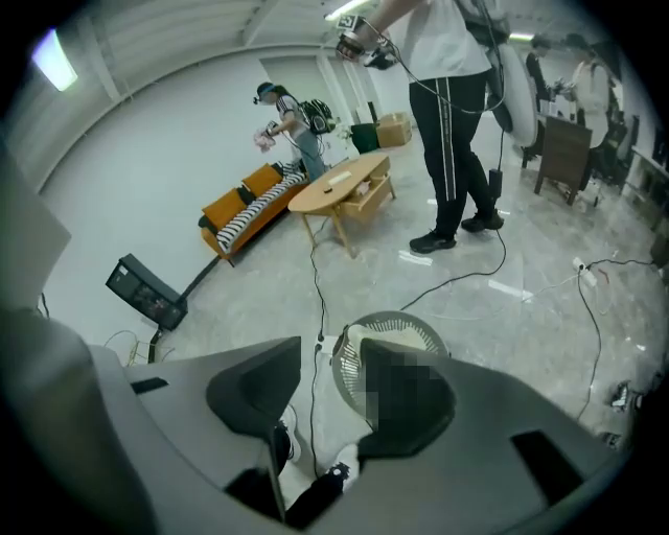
Estimate how far from the lens the spot at <211, 326> is.

122.9 cm

I wonder if the spot at <304, 310> is further away from the camera than the spot at <236, 245>.

nope

Determine the distance from the spot at <391, 276> to the spot at <297, 319>.

64.7 cm

At what distance from the camera does the spot at <347, 268> appear?

109.9 cm

